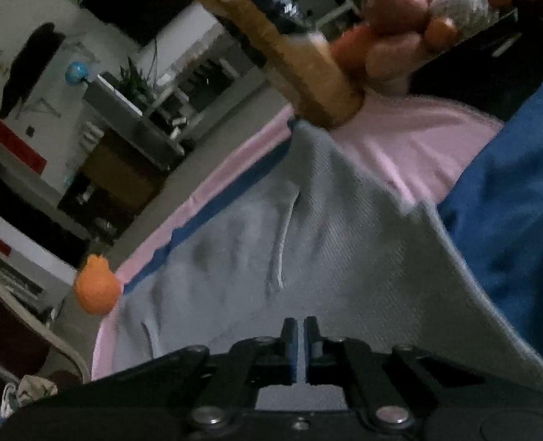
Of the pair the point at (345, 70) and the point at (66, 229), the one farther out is the point at (66, 229).
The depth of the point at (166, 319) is 36.0 centimeters.
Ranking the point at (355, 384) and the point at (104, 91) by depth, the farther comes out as the point at (104, 91).
